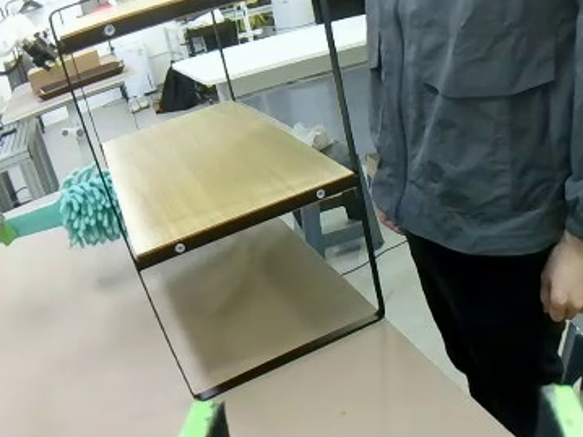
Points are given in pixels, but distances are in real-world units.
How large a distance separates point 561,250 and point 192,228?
1.279 ft

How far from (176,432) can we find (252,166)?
265 millimetres

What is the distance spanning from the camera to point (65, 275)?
2.736 ft

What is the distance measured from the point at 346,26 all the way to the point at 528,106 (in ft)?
6.249

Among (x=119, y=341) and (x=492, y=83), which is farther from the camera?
(x=119, y=341)

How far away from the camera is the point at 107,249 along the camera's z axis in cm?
87.5

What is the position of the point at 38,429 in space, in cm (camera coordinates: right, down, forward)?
(-26.6, 21.2, 53.9)

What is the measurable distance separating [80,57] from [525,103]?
2.387 meters

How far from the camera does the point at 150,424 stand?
1.694 feet

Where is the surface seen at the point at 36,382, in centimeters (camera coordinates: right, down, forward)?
(-29.6, 18.3, 61.1)

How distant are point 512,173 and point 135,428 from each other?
47.5cm

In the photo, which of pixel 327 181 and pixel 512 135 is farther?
pixel 512 135

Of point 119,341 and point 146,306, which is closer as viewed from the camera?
point 119,341

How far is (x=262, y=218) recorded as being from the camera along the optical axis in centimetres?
49.4

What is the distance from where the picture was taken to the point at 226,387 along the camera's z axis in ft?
1.767

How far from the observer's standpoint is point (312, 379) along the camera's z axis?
525 millimetres

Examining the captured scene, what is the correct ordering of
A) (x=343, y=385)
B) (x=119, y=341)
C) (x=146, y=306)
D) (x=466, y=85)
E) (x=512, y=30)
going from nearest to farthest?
1. (x=343, y=385)
2. (x=512, y=30)
3. (x=466, y=85)
4. (x=119, y=341)
5. (x=146, y=306)

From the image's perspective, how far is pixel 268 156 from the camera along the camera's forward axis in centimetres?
59.3

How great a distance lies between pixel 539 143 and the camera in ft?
1.936

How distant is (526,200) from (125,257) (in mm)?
559

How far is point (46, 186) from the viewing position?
8.742 feet

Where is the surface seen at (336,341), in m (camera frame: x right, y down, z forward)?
(0.044, 0.122, 0.567)

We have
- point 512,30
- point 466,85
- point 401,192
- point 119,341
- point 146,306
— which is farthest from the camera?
point 401,192
